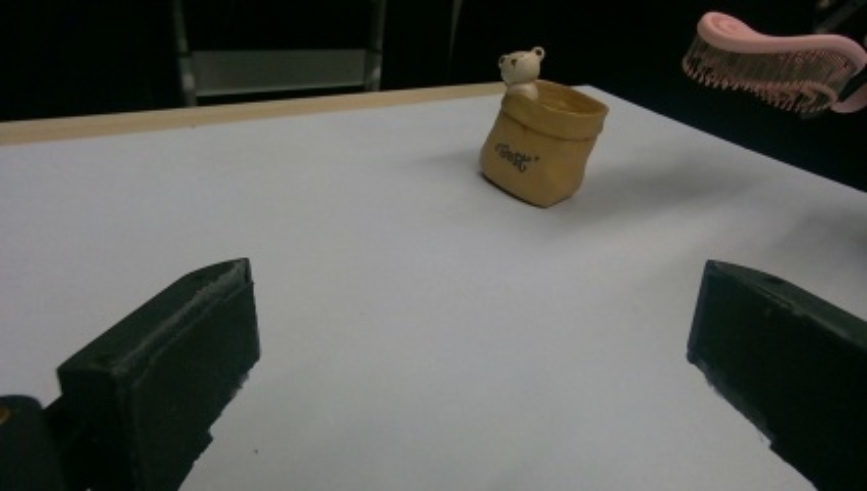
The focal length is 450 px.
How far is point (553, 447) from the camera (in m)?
0.186
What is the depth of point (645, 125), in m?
0.581
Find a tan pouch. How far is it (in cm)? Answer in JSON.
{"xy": [546, 129], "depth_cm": 31.6}
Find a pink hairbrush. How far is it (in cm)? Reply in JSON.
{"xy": [802, 72], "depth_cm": 25.1}
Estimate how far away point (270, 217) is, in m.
0.284
